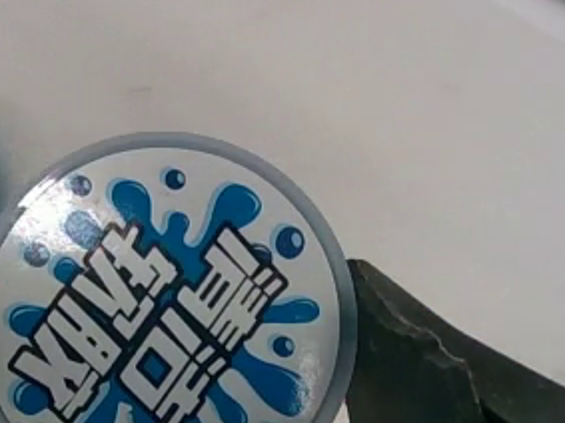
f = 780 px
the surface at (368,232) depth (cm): 41.9
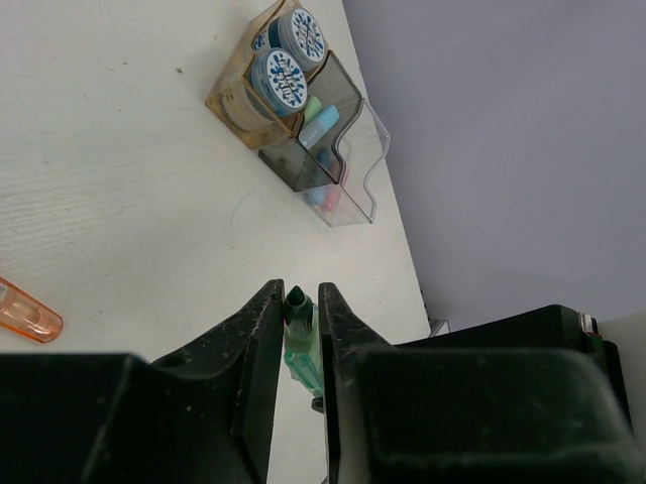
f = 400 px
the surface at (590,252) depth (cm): 63.2
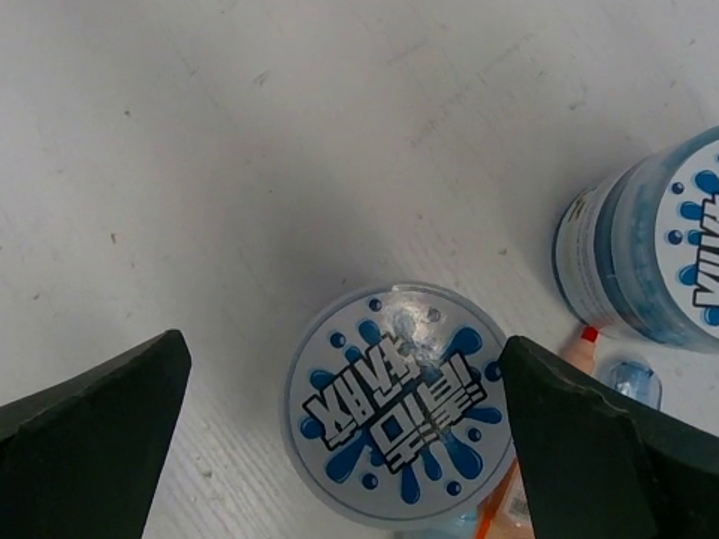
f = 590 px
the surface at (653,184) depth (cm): 15.6
